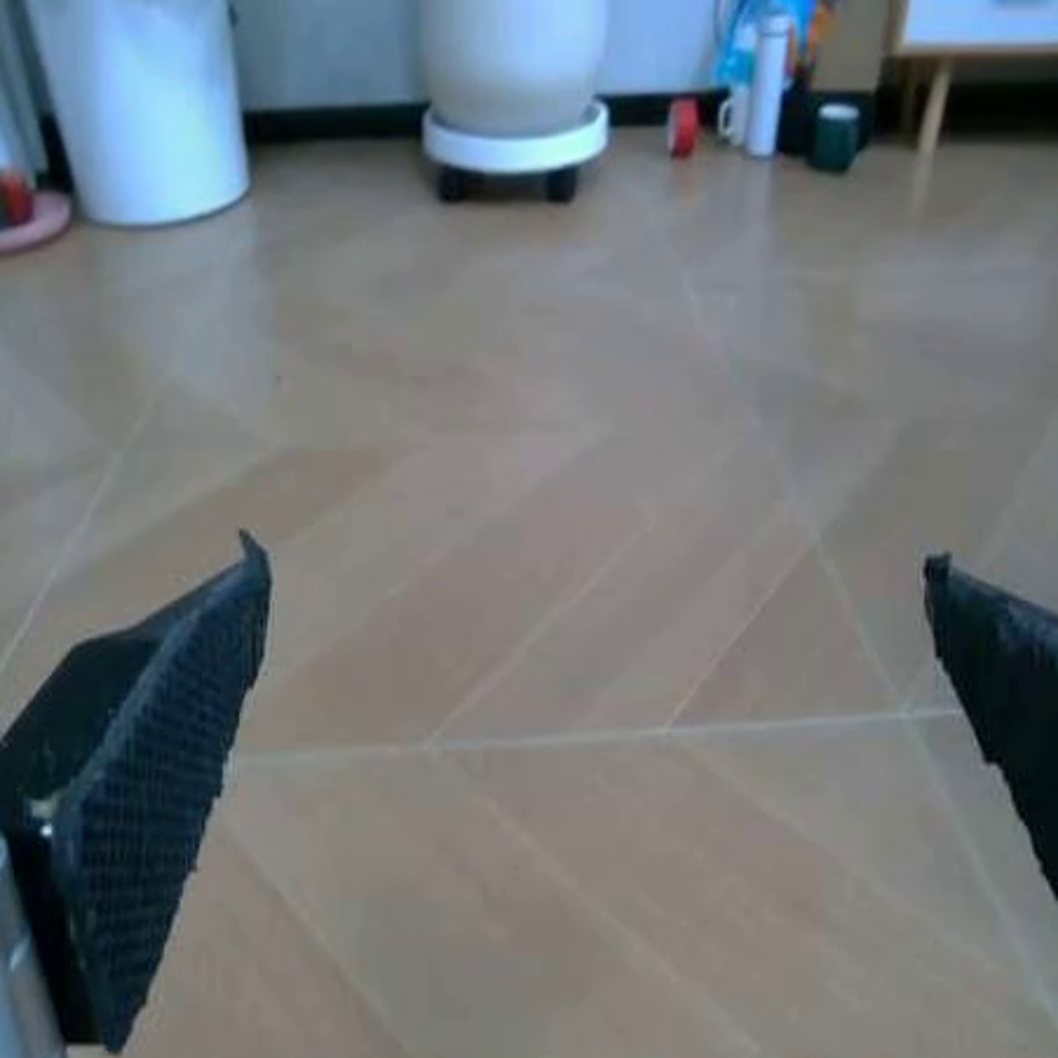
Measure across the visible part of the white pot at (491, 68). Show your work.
Actual size: about 34.0 cm
Opposite edges: (425, 68), (599, 68)
Apparent size = 599 - 425 = 174 px
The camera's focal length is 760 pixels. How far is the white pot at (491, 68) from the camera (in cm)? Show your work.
Distance = focal length * actual size / apparent size = 760 * 34.0 / 174 = 148.5 cm
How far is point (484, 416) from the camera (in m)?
0.99
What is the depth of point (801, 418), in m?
0.97
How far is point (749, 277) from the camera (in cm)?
127.2
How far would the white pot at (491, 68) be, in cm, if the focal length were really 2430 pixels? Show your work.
Distance = focal length * actual size / apparent size = 2430 * 34.0 / 174 = 474.8 cm
